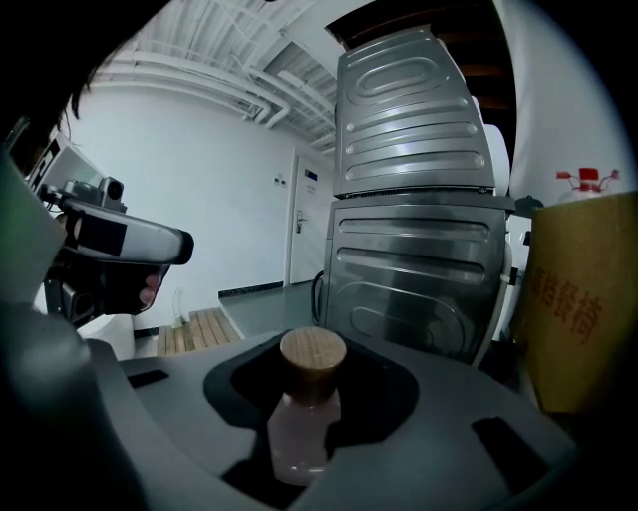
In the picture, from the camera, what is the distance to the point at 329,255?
526 mm

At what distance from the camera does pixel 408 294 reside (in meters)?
0.350

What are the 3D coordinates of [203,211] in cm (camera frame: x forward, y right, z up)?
(129.5, -117.0, 48.0)

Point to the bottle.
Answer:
(300, 440)

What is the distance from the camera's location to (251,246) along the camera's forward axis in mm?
1732

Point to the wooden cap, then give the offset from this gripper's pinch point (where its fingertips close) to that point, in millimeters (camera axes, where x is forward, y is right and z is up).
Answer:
[314, 352], offset (-28, 5, -2)

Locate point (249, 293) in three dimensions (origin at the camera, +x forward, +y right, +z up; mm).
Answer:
(1767, -853, -456)

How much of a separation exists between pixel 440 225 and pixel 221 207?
1801 millimetres

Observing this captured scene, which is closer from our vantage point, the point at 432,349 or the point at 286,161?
the point at 432,349

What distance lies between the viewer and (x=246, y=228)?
65.27 inches

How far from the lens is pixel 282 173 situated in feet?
6.127

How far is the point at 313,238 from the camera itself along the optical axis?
2436 mm

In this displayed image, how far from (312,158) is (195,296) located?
2.523 metres

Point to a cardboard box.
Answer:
(583, 320)

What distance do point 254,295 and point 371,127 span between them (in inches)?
73.67

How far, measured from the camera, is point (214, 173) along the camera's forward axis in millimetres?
1295

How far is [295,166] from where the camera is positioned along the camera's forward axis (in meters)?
1.983

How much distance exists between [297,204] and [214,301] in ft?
5.521

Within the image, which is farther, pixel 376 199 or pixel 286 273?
pixel 286 273

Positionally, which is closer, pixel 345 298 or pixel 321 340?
pixel 321 340
